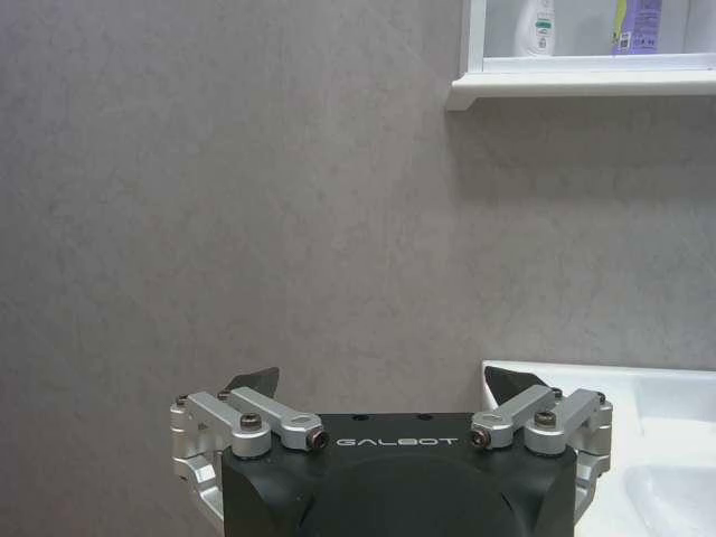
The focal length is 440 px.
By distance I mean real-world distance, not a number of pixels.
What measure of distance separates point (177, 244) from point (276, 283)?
0.168 m

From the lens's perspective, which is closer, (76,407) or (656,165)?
(656,165)

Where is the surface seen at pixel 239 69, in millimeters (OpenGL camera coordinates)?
(-174, 295, -628)

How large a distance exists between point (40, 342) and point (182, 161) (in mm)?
407

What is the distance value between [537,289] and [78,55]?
2.479 feet

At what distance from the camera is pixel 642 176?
23.58 inches

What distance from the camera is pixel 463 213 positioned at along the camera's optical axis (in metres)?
0.637

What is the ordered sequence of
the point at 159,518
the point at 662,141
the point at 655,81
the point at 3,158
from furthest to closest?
the point at 159,518, the point at 3,158, the point at 662,141, the point at 655,81

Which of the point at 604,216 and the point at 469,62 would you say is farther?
the point at 604,216

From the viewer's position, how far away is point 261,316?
701mm

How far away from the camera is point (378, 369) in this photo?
0.699 m

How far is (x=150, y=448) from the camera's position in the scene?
76.7 centimetres

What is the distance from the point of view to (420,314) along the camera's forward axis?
674 millimetres

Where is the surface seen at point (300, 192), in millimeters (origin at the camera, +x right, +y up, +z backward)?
(-90, 123, -657)

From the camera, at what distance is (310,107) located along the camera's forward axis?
2.071 ft

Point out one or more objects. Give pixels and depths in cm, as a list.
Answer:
- grey wall (280, 203): 66.2 cm

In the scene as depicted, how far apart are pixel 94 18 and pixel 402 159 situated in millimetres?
488

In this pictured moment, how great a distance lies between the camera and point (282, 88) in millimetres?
629
